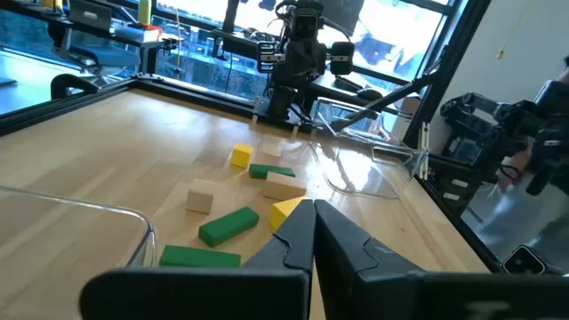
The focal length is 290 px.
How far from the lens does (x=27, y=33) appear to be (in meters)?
3.006

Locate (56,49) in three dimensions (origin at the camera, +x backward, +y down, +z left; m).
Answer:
(-2.552, -1.018, 2.073)

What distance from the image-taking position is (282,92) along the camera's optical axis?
0.717 metres

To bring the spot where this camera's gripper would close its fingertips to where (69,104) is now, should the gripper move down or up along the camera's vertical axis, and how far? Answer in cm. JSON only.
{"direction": "up", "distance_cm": 12.5}

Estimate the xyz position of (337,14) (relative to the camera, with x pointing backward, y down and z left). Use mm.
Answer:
(-1132, -586, -199)

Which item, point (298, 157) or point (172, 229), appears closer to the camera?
point (172, 229)

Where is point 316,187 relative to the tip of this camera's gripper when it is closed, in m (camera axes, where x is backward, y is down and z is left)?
(-0.404, 0.025, -0.043)

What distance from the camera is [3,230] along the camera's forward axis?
285mm

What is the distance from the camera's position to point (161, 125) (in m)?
0.573

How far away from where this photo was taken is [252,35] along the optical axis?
125.7cm

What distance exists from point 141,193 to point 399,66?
367.8 centimetres

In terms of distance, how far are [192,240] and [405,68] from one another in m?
3.734

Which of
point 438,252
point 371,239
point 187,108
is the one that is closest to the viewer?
point 371,239

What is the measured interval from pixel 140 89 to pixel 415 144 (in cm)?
73.7

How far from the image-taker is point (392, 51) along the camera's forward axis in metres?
3.412

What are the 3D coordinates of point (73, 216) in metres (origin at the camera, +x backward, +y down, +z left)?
(-0.331, 0.063, 0.249)

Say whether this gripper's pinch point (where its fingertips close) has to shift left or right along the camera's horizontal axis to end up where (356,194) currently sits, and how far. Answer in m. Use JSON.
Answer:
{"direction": "right", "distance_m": 0.119}

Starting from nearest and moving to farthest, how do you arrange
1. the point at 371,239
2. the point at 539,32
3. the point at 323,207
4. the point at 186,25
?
the point at 371,239 < the point at 323,207 < the point at 539,32 < the point at 186,25

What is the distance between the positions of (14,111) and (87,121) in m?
0.095

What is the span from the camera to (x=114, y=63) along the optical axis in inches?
106.61

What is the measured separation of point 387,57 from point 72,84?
11.441ft

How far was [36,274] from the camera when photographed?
25.1 cm

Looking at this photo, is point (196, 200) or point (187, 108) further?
point (187, 108)

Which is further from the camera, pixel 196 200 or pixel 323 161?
pixel 323 161

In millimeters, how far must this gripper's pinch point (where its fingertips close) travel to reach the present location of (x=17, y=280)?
285

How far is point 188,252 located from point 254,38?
1.081m

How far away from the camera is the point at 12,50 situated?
309.8cm
